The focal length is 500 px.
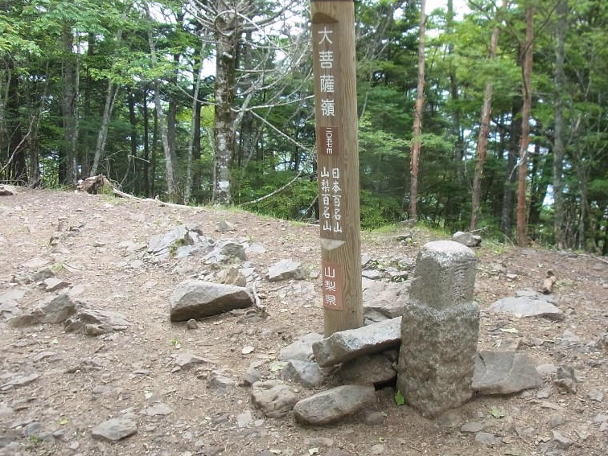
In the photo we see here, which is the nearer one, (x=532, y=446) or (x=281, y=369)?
(x=532, y=446)

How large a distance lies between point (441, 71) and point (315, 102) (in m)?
14.0

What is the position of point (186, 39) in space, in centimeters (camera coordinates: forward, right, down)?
(1475, -348, -561)

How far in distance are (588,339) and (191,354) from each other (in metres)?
3.19

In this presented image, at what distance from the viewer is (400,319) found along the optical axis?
336 cm

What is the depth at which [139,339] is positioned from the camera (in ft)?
13.7

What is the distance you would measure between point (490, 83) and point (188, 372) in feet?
30.8

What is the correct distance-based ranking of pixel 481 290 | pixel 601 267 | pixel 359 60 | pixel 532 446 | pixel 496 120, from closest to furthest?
pixel 532 446 < pixel 481 290 < pixel 601 267 < pixel 359 60 < pixel 496 120

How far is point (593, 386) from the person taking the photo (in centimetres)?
333

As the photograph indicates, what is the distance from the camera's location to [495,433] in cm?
293

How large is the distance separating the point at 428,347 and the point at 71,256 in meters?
4.69

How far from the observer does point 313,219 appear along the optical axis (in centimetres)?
1207

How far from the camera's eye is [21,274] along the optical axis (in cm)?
554

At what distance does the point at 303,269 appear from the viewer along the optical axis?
5.55 metres

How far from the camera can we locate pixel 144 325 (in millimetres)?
4421

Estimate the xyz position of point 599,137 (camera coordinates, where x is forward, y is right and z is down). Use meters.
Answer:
(13.59, 8.59, -2.63)

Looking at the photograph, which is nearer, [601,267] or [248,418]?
[248,418]

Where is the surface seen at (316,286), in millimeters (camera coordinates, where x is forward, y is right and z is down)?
(5091, 136, 591)

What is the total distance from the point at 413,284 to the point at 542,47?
39.4ft

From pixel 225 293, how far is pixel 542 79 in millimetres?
10879

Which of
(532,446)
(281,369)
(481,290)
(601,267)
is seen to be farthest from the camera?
(601,267)

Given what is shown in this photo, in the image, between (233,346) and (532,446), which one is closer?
(532,446)

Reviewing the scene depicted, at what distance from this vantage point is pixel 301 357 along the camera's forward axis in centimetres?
372
